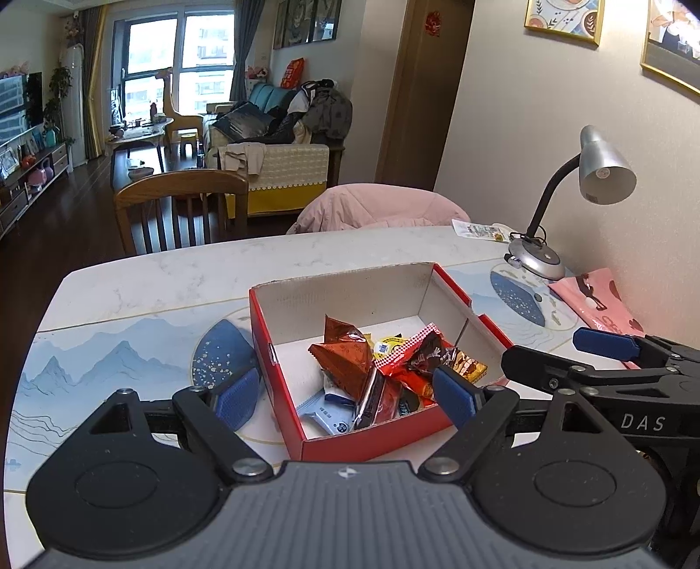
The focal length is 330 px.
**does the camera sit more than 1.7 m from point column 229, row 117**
Yes

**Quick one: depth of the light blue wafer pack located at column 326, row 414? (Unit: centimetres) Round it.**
35 cm

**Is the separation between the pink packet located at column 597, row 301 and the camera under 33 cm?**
No

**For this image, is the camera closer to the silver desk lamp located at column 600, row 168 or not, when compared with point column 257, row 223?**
Yes

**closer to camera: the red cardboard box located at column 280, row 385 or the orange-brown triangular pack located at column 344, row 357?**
The red cardboard box

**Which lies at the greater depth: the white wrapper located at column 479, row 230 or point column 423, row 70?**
Point column 423, row 70

